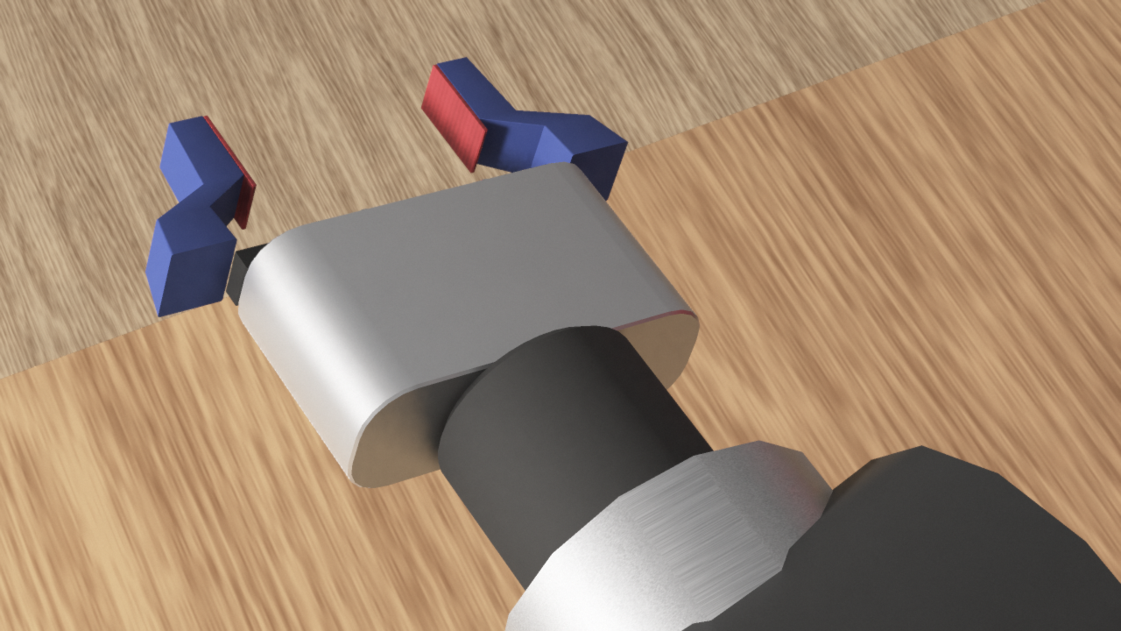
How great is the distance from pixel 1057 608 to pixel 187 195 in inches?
9.42

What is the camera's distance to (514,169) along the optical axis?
768mm

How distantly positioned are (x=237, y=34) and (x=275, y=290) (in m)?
1.84

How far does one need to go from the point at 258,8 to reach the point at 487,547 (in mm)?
1460

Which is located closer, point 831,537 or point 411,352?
point 831,537

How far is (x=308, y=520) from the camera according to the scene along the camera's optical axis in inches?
44.85

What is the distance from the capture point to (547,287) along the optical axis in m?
0.70

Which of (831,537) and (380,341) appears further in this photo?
(380,341)

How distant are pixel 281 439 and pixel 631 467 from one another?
0.52 metres

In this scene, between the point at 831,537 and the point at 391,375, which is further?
the point at 391,375

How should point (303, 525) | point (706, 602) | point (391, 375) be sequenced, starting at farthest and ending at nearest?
1. point (303, 525)
2. point (391, 375)
3. point (706, 602)

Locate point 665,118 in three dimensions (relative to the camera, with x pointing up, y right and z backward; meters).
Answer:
(0.157, 0.083, -2.401)

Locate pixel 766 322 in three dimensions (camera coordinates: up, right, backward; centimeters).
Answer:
(-0.3, 8.1, -118.5)

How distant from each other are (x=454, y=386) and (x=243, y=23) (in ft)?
6.13

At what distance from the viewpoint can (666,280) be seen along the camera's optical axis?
71.9 cm

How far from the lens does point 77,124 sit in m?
2.45

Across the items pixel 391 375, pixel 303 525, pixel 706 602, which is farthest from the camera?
pixel 303 525

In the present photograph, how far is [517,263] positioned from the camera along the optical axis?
0.71m

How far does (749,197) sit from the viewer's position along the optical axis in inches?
48.43

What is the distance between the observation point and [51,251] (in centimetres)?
236.0

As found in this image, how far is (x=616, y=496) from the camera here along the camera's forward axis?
2.149 feet

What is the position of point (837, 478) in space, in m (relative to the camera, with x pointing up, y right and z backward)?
(-0.061, 0.104, -1.132)

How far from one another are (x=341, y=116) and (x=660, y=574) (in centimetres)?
182.9
